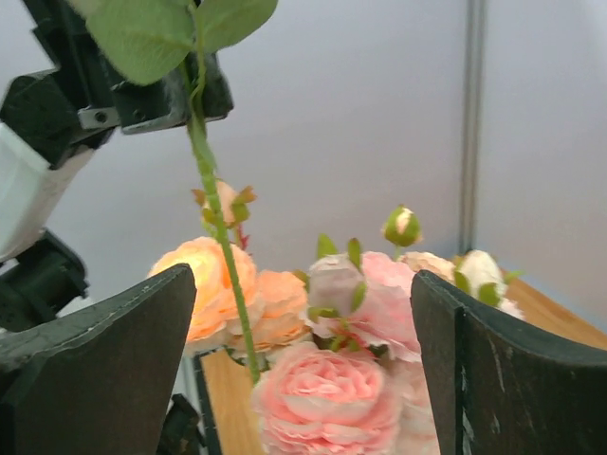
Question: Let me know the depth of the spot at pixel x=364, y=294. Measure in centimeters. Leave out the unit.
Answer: 18.6

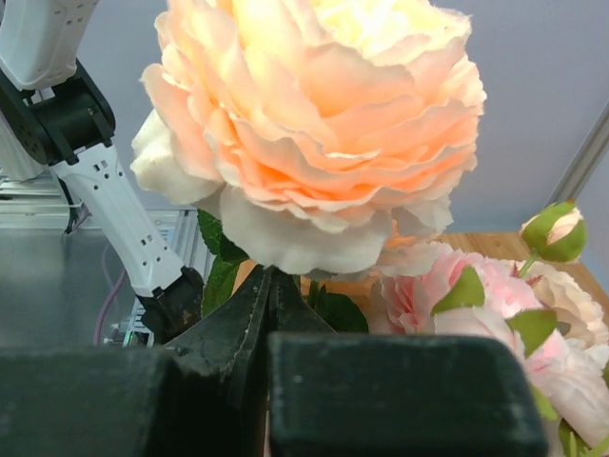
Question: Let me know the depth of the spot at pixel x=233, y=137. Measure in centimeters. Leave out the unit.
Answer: 7.7

